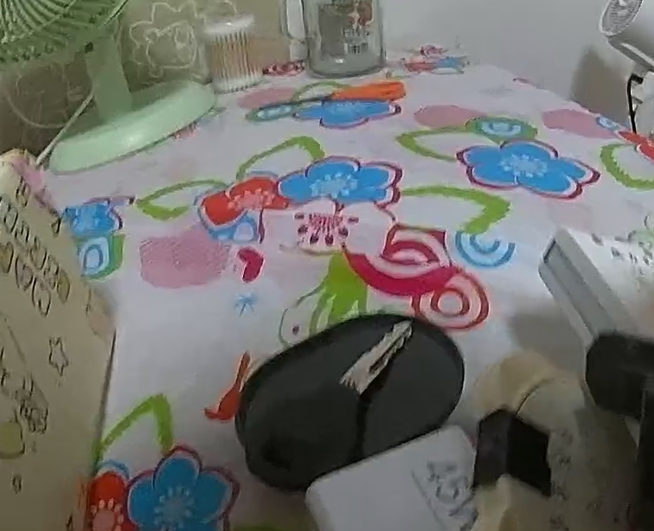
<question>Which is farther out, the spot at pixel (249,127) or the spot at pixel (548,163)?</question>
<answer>the spot at pixel (249,127)</answer>
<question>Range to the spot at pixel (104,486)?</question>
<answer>~16.3 cm</answer>
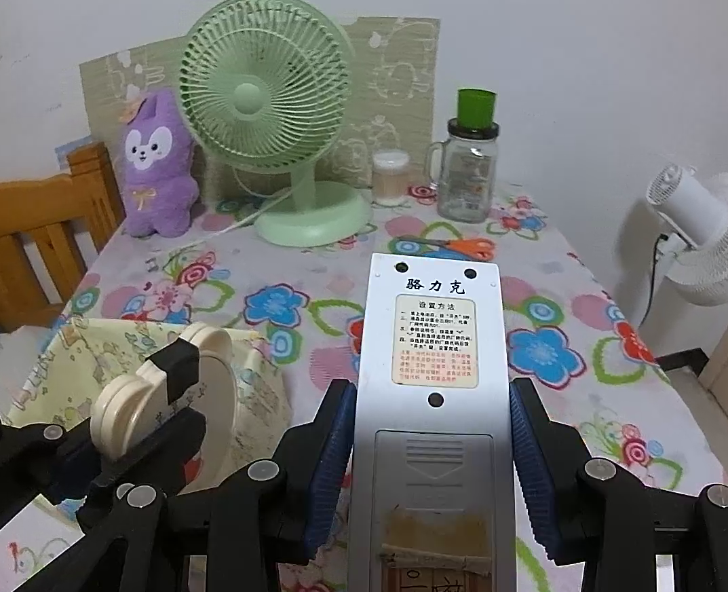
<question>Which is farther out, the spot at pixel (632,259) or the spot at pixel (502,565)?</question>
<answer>the spot at pixel (632,259)</answer>
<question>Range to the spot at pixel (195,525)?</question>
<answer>~7.0 cm</answer>
